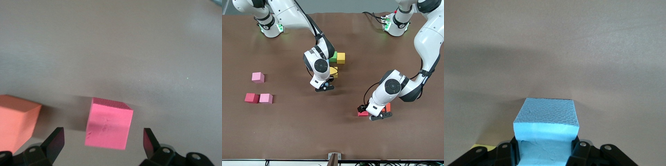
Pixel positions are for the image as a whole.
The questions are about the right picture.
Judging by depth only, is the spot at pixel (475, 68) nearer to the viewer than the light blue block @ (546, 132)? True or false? False
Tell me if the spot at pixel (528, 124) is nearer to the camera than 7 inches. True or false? True
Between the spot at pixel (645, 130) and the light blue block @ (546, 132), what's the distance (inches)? 6.1 inches
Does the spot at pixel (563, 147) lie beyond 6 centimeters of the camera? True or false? True
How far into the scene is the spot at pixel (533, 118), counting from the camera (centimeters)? 12.2 centimeters
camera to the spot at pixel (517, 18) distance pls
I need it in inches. 5.9 inches
